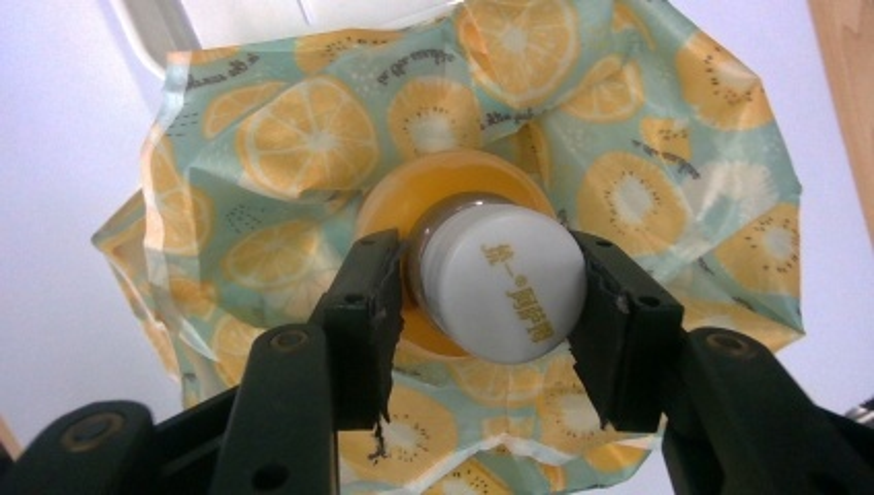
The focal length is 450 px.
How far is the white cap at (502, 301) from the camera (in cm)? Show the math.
Actual size ~ 3.1 cm
Endpoints: (502, 205), (502, 361)
Size in the image = 361 - 205 = 156 px
Depth = focal length * actual size / size in the image = 450 * 3.1 / 156 = 8.9 cm
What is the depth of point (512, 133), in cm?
19.7
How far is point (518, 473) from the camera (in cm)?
19.7
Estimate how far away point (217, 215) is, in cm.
17.2
